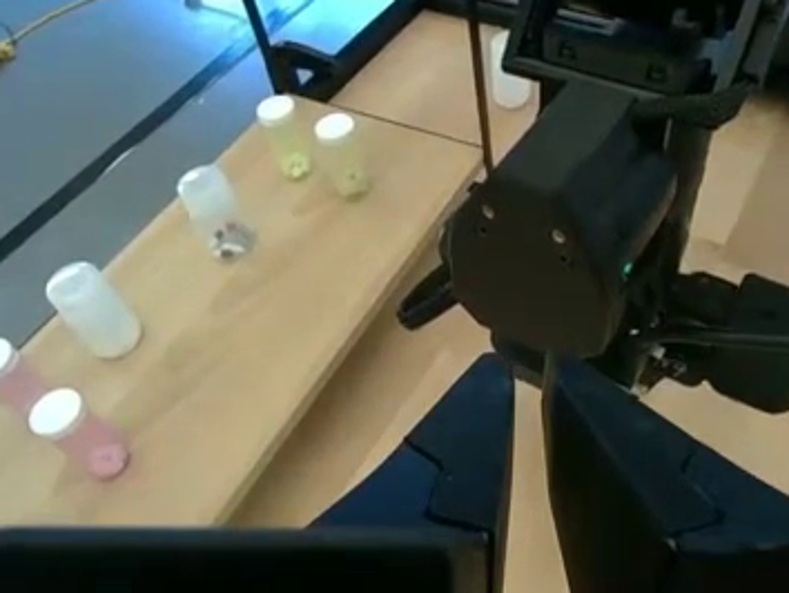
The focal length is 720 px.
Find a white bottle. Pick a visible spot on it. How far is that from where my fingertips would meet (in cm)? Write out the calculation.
Where the fingertips would meet: pixel (526, 398), depth ≈ 11.0 cm
White bottle: pixel (83, 297), depth ≈ 42.7 cm
Ahead = object depth - fingertip depth = 42.7 - 11.0 = 31.7 cm
Right of the fingertips ≈ -23.4 cm
Down from the fingertips ≈ -0.4 cm
Straight-line distance = sqrt(ahead^2 + right^2 + down^2) = sqrt(31.7^2 + (-23.4)^2 + (-0.4)^2) = 39.4 cm
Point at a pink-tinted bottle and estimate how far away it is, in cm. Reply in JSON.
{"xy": [63, 420], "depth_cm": 36.6}
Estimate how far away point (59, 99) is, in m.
2.299
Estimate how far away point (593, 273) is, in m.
0.215
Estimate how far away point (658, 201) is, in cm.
24.1
